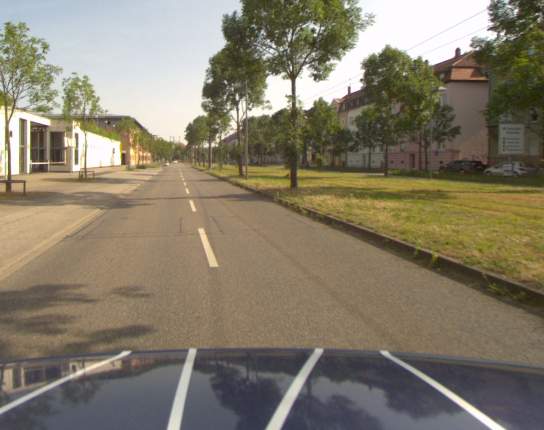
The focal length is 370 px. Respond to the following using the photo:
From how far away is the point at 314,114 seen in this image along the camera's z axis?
136 ft

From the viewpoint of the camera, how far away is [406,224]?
9.42 meters

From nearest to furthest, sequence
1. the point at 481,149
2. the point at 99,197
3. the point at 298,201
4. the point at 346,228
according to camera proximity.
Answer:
the point at 346,228, the point at 298,201, the point at 99,197, the point at 481,149

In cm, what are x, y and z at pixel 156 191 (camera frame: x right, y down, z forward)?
(-618, -119, 1890)

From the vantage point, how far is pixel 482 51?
18.9m

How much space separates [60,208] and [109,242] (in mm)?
5689

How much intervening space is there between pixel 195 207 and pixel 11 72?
27.2ft

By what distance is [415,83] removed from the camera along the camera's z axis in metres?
26.8

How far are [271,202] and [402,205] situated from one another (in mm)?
4281

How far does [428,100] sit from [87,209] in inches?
928

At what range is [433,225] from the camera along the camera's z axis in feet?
30.4

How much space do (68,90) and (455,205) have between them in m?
24.6

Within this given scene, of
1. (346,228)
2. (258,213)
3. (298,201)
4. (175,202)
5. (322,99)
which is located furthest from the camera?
(322,99)

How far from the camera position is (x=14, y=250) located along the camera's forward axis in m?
6.29

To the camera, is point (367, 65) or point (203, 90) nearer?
point (203, 90)

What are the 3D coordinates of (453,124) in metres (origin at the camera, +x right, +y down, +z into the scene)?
(23.18, -12.50, 54.99)

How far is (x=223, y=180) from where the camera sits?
91.5 ft

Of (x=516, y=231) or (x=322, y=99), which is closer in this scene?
(x=516, y=231)

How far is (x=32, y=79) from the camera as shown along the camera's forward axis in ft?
39.4

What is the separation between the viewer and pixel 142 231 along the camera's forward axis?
28.3 ft

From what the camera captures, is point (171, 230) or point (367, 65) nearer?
point (171, 230)

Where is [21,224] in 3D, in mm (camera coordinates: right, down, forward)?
(-6428, 323, 8574)

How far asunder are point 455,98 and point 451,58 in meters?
13.1
